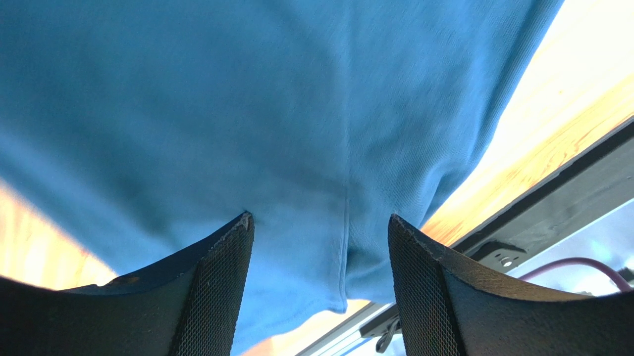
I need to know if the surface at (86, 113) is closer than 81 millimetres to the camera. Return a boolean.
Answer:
false
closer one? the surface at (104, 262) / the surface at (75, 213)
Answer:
the surface at (75, 213)
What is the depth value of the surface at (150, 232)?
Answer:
153 millimetres
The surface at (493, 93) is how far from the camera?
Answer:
148 millimetres
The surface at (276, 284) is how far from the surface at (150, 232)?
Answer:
90 millimetres
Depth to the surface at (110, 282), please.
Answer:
74 millimetres
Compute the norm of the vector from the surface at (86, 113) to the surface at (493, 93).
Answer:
165 millimetres
